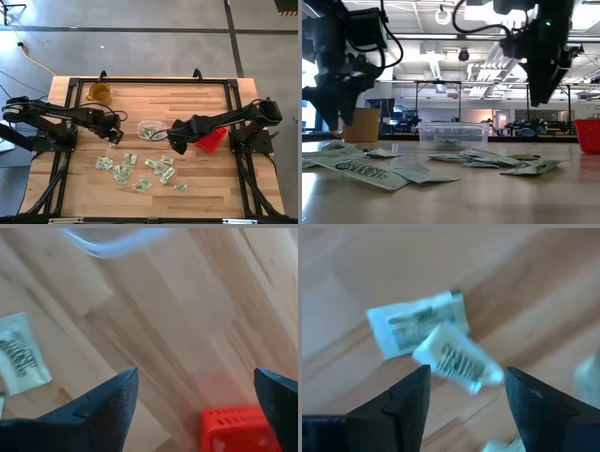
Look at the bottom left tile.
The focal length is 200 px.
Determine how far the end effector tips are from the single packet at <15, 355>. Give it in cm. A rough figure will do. It measures 16 cm.
